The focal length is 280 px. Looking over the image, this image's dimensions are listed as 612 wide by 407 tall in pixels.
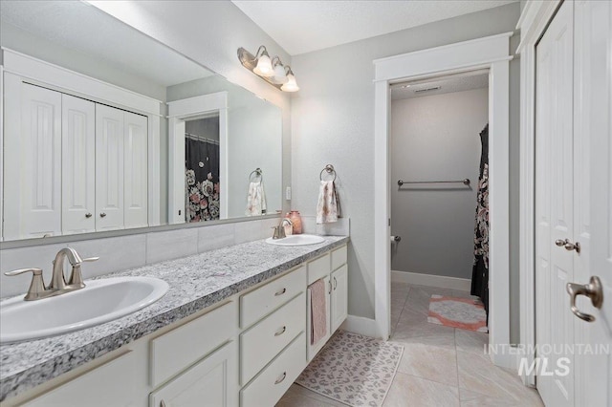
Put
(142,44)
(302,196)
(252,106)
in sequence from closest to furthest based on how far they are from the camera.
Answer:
(142,44)
(252,106)
(302,196)

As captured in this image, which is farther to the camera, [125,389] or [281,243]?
[281,243]

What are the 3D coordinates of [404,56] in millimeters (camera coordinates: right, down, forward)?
(775, -1150, 2184)

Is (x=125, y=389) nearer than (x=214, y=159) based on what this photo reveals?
Yes

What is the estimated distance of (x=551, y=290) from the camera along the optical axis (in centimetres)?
145

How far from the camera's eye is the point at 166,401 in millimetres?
808

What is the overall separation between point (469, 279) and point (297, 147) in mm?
2635

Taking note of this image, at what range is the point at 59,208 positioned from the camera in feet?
3.42

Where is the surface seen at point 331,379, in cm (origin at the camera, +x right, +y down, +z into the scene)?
(16, 112, 176)

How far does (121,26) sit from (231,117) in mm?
769

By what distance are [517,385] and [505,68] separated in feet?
6.73

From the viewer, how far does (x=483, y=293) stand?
279 centimetres

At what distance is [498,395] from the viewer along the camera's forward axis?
163 centimetres

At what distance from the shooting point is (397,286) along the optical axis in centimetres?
361

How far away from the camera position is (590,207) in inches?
30.6

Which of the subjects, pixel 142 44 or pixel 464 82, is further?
pixel 464 82

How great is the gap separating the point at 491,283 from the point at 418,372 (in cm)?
80

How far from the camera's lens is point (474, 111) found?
3348 mm

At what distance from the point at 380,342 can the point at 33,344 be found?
7.09 feet

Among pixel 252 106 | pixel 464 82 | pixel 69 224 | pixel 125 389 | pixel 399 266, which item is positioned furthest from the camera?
pixel 399 266

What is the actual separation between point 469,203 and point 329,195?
6.88ft

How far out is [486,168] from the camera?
2592 mm

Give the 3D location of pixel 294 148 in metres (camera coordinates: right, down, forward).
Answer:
(-0.11, -0.51, 2.59)
